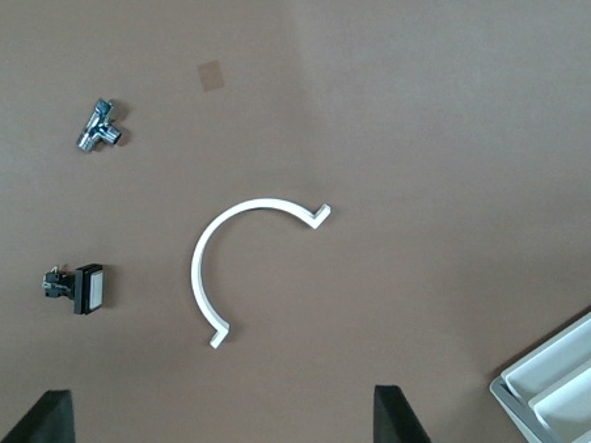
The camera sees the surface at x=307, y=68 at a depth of 54 cm.
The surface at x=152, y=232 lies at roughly 56 cm from the camera.
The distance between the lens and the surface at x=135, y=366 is 57 cm.
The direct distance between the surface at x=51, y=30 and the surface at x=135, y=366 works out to 38 cm.
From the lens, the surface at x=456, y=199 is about 57 cm away.
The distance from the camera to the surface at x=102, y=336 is 57 cm.
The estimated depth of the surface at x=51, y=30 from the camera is 52 cm.
